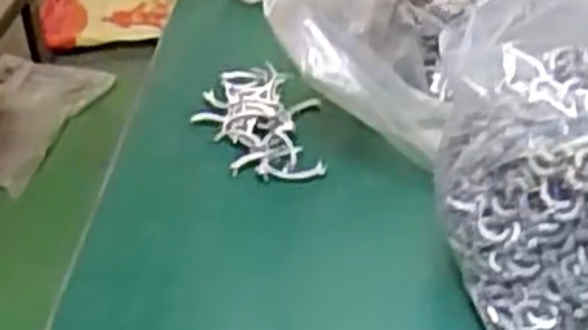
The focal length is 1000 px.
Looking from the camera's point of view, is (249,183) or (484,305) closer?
(484,305)

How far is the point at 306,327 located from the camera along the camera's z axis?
41.9 cm

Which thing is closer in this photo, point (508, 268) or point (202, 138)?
point (508, 268)

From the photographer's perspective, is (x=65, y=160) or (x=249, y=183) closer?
(x=249, y=183)

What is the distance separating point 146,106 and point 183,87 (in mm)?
26

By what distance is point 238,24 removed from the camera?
61.4 centimetres

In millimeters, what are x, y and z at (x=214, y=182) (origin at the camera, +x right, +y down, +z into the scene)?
(-40, 9, 504)

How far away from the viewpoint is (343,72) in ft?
1.534

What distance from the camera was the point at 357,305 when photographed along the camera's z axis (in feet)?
1.403

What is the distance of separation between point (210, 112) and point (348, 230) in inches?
4.57

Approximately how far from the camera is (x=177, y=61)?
58.5 cm

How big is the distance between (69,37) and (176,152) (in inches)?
59.59

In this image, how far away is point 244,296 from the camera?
0.439m

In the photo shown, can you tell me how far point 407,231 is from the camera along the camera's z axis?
464mm

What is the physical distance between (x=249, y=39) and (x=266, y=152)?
106 mm

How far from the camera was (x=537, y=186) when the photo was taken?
0.383m

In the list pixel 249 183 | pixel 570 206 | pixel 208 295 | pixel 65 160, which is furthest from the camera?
pixel 65 160

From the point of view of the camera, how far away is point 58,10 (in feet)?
6.766

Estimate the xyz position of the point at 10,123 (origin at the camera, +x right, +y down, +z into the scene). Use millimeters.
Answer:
(-530, -78, 1858)

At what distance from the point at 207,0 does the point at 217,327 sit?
282 millimetres

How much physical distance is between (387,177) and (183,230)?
0.344 feet

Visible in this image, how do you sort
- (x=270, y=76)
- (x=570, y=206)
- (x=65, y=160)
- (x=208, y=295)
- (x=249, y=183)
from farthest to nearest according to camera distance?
1. (x=65, y=160)
2. (x=270, y=76)
3. (x=249, y=183)
4. (x=208, y=295)
5. (x=570, y=206)

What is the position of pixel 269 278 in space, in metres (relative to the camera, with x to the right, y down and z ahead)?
(-0.011, 0.051, 0.447)
